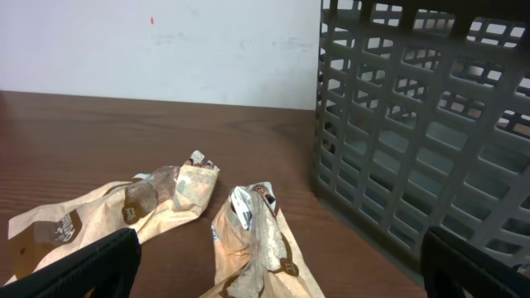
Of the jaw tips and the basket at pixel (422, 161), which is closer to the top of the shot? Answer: the basket at pixel (422, 161)
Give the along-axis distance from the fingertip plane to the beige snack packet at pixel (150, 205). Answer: approx. 17.0 cm
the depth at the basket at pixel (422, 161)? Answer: approx. 21.8 cm
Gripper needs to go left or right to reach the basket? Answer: right
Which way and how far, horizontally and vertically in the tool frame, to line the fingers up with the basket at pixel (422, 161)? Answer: 12.8 cm right and 3.2 cm down
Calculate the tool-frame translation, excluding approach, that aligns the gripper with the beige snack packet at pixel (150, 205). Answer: 13.0 cm left and 11.6 cm down
